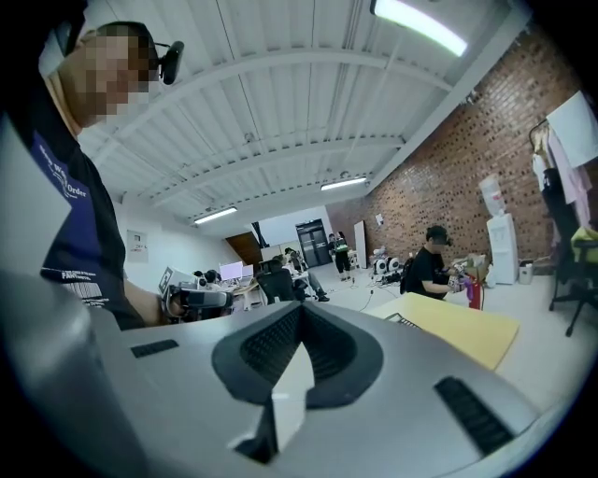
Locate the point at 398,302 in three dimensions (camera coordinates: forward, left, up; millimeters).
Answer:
(607, -513, -347)

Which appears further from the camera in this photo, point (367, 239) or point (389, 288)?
point (367, 239)

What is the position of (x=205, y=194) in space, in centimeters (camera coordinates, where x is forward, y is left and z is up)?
(290.7, 225.6, 97.3)

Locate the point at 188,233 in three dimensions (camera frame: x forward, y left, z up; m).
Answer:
(3.535, 3.315, 0.049)

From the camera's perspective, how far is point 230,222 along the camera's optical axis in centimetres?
421.5

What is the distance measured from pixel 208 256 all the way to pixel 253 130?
13.738 ft

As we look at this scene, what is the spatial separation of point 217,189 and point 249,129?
1.75 meters

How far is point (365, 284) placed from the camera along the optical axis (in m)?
3.20

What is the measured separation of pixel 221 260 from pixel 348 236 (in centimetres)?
533.6

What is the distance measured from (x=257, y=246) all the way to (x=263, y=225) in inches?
36.60

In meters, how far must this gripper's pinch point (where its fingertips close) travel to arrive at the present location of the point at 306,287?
2.41

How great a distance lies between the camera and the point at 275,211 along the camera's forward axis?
423.9cm

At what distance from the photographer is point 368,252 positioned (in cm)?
512.9

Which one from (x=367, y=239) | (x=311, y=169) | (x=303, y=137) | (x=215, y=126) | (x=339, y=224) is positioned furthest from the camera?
(x=339, y=224)

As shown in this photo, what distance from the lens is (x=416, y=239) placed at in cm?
274.6

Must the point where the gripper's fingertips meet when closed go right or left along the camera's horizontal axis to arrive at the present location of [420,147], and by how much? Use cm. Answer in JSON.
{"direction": "right", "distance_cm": 230.5}

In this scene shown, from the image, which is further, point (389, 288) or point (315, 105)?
point (389, 288)

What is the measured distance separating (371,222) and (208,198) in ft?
16.61

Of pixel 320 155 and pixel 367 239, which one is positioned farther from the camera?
pixel 367 239

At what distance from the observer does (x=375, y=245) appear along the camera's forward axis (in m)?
4.68

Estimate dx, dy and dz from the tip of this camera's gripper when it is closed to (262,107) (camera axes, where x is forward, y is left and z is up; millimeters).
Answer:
(1267, 470, 1656)

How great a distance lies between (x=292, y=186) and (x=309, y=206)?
2.851 feet

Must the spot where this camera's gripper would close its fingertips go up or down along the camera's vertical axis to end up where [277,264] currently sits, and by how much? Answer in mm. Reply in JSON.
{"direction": "down", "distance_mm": 344}

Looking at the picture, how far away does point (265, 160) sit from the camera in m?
2.23

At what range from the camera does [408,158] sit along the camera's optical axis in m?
2.33

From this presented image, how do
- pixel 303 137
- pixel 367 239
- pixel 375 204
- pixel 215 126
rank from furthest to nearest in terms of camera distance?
pixel 367 239 > pixel 375 204 > pixel 303 137 > pixel 215 126

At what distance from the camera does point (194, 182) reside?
7.163 feet
